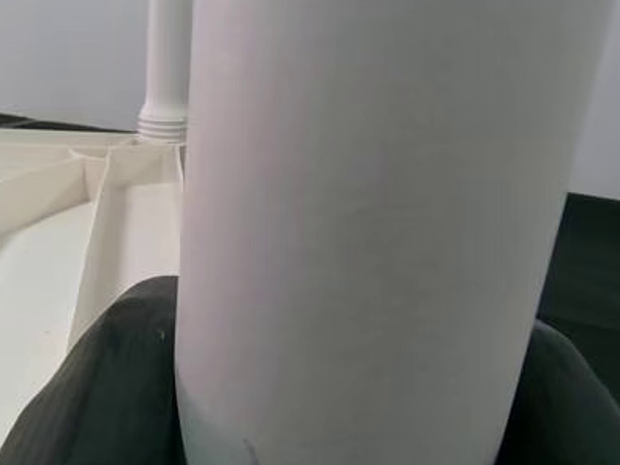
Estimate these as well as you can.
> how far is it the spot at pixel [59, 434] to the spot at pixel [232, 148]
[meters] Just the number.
0.030
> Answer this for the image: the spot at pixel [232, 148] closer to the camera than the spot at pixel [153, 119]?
Yes
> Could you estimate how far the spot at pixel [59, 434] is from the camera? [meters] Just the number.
0.055
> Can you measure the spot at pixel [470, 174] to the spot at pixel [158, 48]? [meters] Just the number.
0.481
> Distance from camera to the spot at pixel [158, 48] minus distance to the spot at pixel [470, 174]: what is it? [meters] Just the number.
0.441
